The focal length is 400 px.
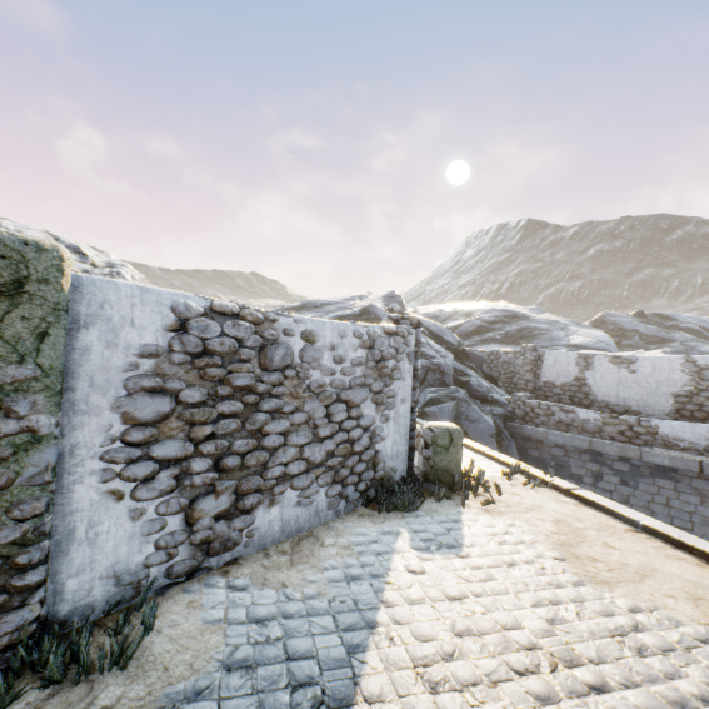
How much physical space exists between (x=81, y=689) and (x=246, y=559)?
1965mm

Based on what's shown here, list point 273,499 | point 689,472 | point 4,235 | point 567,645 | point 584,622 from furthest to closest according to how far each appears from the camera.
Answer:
point 689,472, point 273,499, point 584,622, point 567,645, point 4,235

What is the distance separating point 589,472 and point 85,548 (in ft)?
48.8

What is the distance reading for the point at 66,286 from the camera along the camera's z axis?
10.4 ft

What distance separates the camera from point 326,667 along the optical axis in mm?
3249

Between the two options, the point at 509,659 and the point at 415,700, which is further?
the point at 509,659

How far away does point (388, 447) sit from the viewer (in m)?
7.04

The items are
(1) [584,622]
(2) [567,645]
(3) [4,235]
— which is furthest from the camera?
(1) [584,622]

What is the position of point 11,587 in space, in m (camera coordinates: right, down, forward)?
(-2.55, 1.73, 3.00)

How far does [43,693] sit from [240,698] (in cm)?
136

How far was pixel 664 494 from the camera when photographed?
12.3m

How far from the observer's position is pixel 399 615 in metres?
3.93

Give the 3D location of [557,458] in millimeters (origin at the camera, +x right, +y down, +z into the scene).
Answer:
(7352, 3767, 14756)

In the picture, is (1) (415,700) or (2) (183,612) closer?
(1) (415,700)

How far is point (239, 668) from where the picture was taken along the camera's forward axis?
3.17 meters

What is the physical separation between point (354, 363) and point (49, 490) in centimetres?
399

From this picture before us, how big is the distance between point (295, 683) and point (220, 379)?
2.77 metres

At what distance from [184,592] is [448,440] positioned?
195 inches

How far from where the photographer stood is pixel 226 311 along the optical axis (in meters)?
4.43

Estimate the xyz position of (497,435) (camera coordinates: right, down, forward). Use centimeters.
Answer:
(552, 315, 1569)

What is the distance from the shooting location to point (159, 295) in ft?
12.6

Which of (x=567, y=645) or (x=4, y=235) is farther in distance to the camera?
(x=567, y=645)

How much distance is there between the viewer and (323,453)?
227 inches
